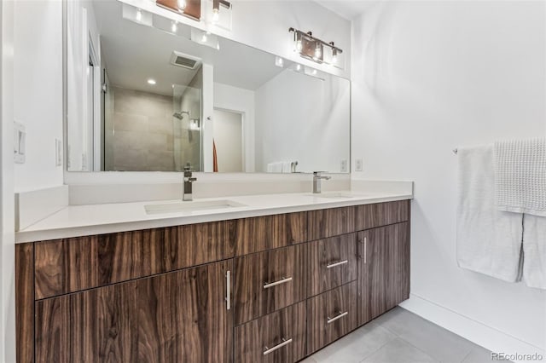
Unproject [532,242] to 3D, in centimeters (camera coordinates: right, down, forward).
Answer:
(129, 30, 121)

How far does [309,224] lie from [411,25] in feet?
5.57

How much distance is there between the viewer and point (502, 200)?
1270mm

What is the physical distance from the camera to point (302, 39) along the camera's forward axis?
6.38ft

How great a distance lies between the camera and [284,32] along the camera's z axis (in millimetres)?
1863

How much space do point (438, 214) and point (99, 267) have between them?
188 centimetres

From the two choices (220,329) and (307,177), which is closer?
(220,329)

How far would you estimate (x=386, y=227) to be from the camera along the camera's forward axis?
1599mm

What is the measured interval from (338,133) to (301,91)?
51 centimetres

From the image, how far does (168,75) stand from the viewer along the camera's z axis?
1.40 m

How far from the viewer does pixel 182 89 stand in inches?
56.5

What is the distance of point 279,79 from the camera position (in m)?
1.83

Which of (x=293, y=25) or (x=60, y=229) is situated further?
(x=293, y=25)

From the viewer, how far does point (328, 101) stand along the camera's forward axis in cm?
214

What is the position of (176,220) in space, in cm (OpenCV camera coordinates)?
(-34, 13, 84)

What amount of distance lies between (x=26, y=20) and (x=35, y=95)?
21cm

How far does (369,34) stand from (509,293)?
81.4 inches

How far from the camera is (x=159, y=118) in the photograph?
1.36 meters

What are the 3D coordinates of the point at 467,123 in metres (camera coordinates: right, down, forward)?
(1.20, -0.36, 1.50)

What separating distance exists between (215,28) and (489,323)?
7.96 feet

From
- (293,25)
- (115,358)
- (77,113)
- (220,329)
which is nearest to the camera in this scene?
(115,358)

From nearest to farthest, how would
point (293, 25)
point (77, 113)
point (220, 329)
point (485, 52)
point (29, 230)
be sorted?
1. point (29, 230)
2. point (220, 329)
3. point (77, 113)
4. point (485, 52)
5. point (293, 25)
